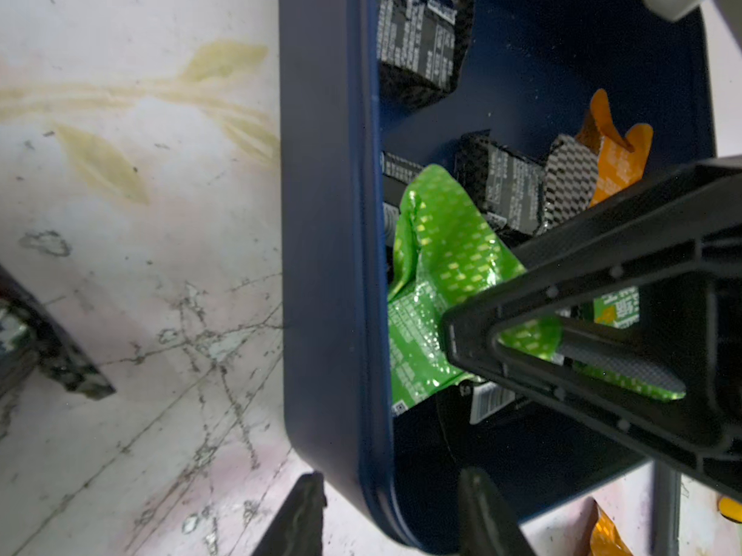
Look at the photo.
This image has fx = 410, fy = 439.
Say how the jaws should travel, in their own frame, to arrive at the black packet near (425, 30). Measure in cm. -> Move 1.3cm right, 9.2cm up and 10.6cm forward.
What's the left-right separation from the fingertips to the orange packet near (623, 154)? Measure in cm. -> I'd say 11.8cm right.
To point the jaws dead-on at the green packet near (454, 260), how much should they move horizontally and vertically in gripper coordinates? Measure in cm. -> The gripper should go 2.0cm right and 3.0cm up.
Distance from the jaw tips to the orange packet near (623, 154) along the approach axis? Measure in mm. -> The orange packet near (623, 154): 146mm.
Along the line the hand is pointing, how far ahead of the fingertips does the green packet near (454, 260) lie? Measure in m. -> Looks like 0.054m.
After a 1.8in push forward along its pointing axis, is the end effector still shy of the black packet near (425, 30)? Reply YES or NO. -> YES
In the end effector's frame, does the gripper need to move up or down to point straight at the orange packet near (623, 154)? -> Shift up.
